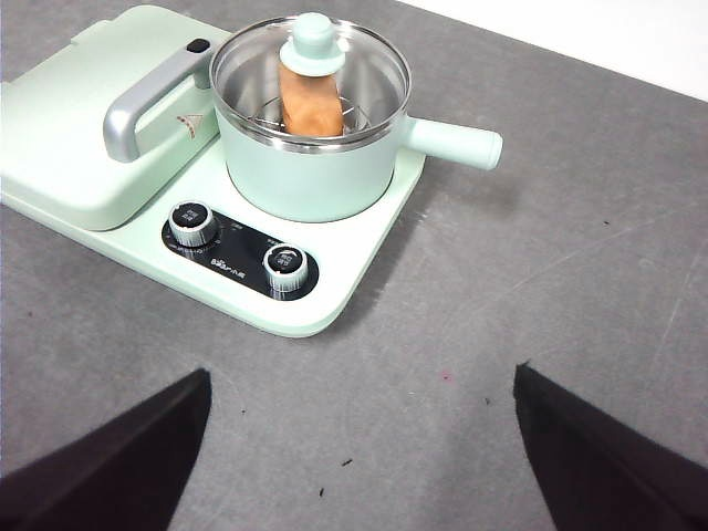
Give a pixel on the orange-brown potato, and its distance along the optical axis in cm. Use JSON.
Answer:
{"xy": [310, 105], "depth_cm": 39.4}

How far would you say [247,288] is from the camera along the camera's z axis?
15.05 inches

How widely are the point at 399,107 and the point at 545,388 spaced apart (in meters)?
0.311

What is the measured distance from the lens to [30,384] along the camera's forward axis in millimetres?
383

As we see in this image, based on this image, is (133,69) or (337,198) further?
(133,69)

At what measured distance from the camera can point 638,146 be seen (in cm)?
60.8

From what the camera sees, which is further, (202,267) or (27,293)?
(27,293)

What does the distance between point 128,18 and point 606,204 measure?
540 mm

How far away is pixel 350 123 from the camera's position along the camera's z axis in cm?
46.4

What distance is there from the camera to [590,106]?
25.37 inches

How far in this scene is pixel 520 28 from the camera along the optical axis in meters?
0.714

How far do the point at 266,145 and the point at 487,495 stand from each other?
30.3 cm

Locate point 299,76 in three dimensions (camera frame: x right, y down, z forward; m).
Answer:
(-0.048, -0.141, 0.378)

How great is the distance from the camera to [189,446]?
4.28 inches

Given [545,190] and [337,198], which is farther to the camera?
[545,190]

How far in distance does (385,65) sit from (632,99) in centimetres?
41.9

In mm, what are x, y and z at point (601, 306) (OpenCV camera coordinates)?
(224, 41, 471)

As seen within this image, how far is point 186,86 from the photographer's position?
0.447 meters
